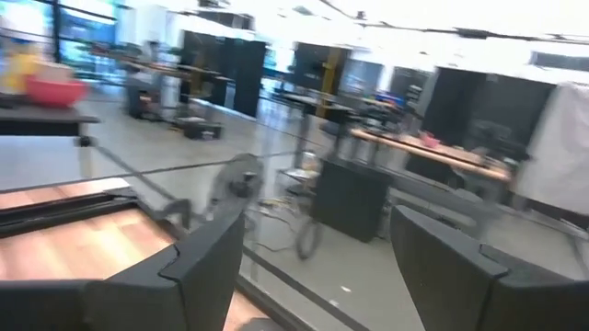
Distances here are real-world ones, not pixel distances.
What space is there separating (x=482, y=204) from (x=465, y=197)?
0.650ft

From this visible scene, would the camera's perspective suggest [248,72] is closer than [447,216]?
No

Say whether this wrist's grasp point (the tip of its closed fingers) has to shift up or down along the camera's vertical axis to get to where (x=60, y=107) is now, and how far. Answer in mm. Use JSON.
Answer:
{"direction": "up", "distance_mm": 188}

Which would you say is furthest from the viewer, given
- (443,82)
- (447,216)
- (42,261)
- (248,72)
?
(248,72)

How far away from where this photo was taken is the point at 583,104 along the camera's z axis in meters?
3.476

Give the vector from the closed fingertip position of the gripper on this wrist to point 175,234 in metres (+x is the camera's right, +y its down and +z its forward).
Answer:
(-0.250, 0.119, 0.503)

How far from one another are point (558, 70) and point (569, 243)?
2248mm

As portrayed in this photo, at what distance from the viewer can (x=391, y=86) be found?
4.677 m

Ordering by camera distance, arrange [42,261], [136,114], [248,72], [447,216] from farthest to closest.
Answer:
[248,72] → [136,114] → [447,216] → [42,261]

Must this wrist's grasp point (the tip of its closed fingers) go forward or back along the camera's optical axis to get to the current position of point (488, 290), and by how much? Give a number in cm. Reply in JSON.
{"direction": "back", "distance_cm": 4.8}

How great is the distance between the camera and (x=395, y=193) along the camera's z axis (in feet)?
9.406

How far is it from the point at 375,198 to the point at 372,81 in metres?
2.917

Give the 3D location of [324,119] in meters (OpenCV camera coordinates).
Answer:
(0.326, -0.480, 2.993)

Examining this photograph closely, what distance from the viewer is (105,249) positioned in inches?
21.36

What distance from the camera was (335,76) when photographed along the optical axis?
2686 millimetres

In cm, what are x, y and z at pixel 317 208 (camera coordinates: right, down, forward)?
(23.5, 36.3, 269.1)

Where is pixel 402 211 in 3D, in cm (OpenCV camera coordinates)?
(3.6, 1.4, 9.8)

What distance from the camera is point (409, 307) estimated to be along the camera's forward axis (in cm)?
185.0

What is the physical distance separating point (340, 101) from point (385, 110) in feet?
1.484

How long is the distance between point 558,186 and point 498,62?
1.819 metres

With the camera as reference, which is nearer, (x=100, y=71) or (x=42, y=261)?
(x=42, y=261)

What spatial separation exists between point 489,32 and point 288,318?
16.529 feet

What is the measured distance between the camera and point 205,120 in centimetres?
455.1

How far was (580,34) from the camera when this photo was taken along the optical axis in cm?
374.9

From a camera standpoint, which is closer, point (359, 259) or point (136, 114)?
point (359, 259)

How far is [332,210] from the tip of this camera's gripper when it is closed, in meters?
2.561

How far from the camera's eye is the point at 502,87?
149.24 inches
